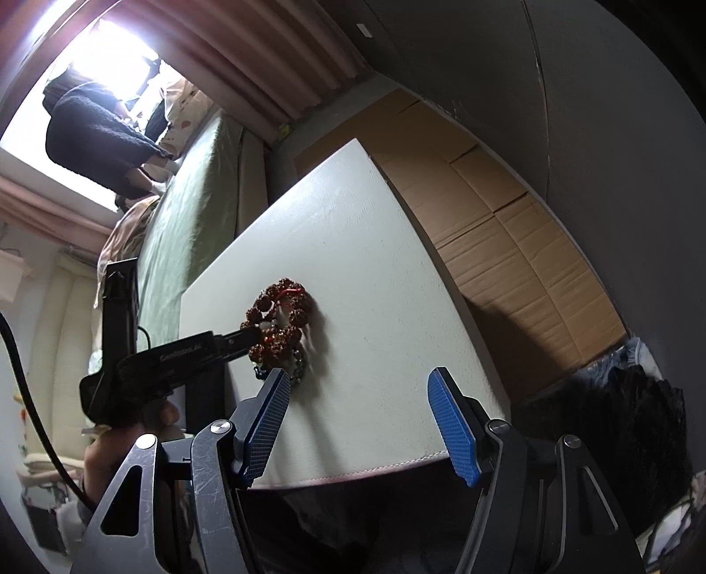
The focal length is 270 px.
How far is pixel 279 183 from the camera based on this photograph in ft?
4.150

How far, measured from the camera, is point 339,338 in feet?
0.782

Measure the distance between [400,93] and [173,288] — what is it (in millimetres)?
1279

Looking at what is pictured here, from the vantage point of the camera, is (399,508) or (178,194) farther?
(178,194)

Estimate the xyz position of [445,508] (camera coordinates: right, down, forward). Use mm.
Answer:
(206, 475, 475)

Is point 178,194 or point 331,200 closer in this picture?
point 331,200

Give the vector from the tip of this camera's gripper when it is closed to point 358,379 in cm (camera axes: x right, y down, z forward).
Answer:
(0.0, 2.6, 8.7)

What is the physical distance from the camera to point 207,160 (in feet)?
2.688

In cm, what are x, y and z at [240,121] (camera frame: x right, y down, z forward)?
(-67.0, -104.3, 119.5)

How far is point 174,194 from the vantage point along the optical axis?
90.9 cm

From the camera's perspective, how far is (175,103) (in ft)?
3.356

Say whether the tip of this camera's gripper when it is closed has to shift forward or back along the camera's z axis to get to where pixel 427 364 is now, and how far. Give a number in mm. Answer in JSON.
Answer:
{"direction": "forward", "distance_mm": 58}

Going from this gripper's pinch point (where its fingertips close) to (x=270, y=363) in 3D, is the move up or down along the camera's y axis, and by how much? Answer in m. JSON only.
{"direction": "down", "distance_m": 0.023}

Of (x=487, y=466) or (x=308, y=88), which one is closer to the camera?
(x=487, y=466)

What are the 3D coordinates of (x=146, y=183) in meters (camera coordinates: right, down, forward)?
(-1.293, -0.736, 1.173)

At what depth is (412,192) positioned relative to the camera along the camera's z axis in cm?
80.1

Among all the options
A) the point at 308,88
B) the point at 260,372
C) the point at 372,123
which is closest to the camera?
the point at 260,372

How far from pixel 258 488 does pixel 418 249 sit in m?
0.292

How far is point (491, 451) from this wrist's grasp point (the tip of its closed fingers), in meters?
0.074

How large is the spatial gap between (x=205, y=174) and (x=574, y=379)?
1210 millimetres

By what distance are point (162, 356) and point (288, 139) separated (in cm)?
165.4

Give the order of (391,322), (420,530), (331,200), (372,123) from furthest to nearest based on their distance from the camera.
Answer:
(372,123) > (420,530) > (331,200) > (391,322)

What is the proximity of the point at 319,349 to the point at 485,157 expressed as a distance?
0.801m

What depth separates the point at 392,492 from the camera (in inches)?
21.60

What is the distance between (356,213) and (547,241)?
1.792ft

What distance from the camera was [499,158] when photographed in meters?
0.669

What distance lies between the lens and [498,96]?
432 millimetres
